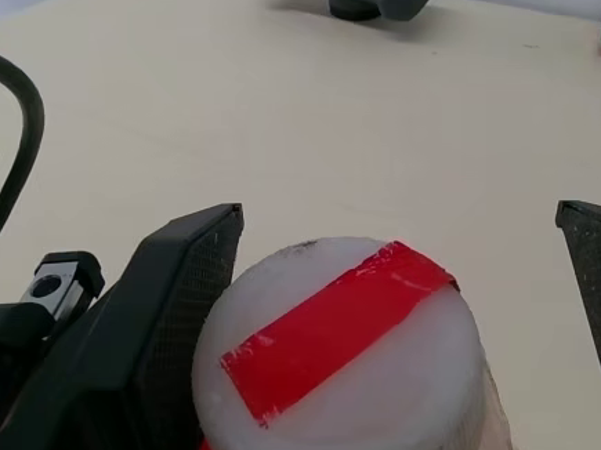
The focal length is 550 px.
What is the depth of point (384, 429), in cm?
6.4
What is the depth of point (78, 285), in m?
0.130
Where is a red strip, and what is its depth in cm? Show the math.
Location: (339, 355)
Endpoints: (313, 295), (359, 356)
Size in the image = sqrt((359 - 313)^2 + (356 - 295)^2) = 76 px
Physical size: about 1.0 cm
Distance from the camera = focal length * physical size / size in the image = 550 * 1.0 / 76 = 7.2 cm
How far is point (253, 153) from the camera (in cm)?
40.0
